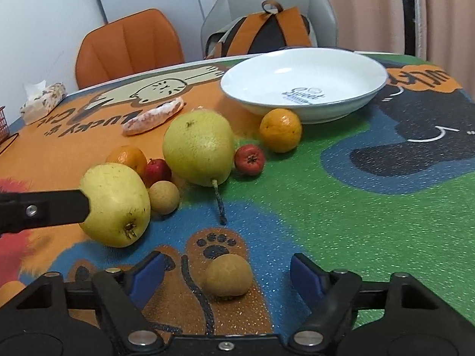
Can you tell me whether the orange located at 280,126 or the small tan round fruit located at 229,276 is smaller in real life? Answer: the small tan round fruit
Is the white bowl located at 322,85 found to the left or right of the small tan round fruit located at 229,276 in this wrist-cam image? Answer: right
To reach the white bowl located at 322,85 in this image, which way should the small tan round fruit located at 229,276 go vertically? Answer: up
The orange located at 280,126 remains still. In the picture, must the small tan round fruit located at 229,276 travel down or up to get to it? Answer: up
Is the orange located at 280,126 closer to the camera than the small tan round fruit located at 229,276? Answer closer if so, farther if not. Answer: farther
